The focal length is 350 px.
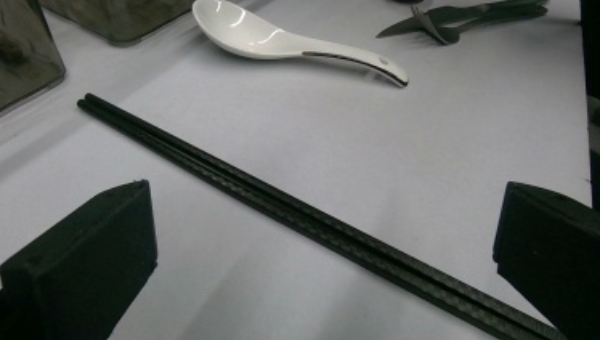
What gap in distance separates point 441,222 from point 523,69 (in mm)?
172

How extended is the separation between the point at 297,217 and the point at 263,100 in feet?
0.249

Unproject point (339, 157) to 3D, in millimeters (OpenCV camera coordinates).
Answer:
(19, -6, 175)

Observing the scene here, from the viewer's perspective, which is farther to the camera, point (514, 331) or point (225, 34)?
point (225, 34)

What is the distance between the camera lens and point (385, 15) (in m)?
0.277

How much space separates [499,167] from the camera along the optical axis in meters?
0.189

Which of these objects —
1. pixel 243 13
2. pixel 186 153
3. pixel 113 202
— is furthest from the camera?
pixel 243 13

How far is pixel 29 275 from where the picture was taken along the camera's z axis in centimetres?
5.1

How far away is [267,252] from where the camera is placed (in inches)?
5.41

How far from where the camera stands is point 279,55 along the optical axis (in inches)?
8.07

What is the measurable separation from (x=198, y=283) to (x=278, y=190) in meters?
0.050

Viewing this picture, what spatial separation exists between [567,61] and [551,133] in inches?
4.12

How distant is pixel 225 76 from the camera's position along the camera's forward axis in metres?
0.199

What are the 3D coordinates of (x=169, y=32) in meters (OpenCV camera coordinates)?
(-0.082, -0.086, 0.216)

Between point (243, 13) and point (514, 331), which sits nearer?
point (514, 331)

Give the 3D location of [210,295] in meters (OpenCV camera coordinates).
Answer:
(-0.032, 0.045, 0.124)

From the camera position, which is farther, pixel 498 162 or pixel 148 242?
pixel 498 162

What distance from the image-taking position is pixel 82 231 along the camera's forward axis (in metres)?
0.062

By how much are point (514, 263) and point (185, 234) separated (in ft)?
0.360

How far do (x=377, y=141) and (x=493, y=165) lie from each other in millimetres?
64

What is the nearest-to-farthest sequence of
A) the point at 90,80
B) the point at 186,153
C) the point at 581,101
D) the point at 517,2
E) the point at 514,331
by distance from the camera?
the point at 514,331 → the point at 186,153 → the point at 90,80 → the point at 581,101 → the point at 517,2

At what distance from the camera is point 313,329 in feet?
0.402

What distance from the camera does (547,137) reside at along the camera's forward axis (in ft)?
0.699
